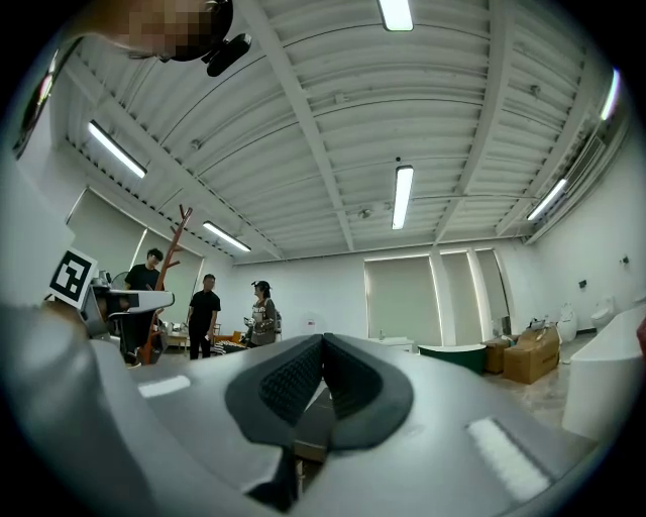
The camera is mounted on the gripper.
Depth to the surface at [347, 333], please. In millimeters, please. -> Close to 3023 millimeters.
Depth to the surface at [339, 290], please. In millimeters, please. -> Close to 3427 millimeters.
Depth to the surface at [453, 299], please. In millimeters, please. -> Close to 2623 millimeters.
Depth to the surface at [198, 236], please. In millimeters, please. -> Close to 3434 millimeters.
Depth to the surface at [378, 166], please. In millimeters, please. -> Close to 1699 millimeters.
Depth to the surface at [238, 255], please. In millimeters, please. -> Close to 4534 millimeters.
